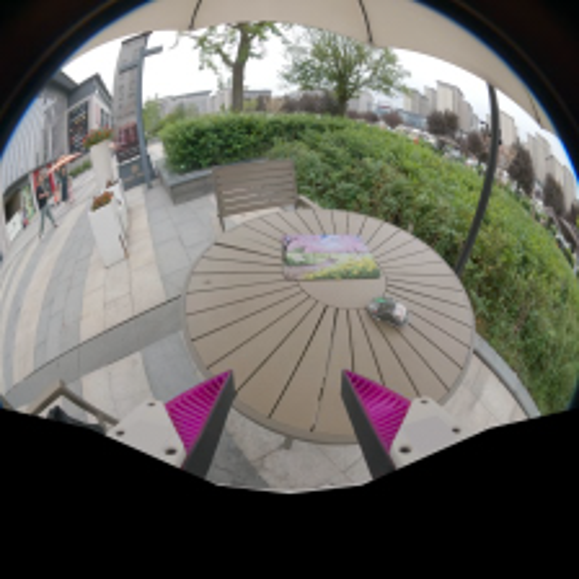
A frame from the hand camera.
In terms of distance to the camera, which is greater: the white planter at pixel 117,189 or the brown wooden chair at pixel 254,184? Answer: The white planter
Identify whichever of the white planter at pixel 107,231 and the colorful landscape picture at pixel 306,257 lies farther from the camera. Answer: The white planter
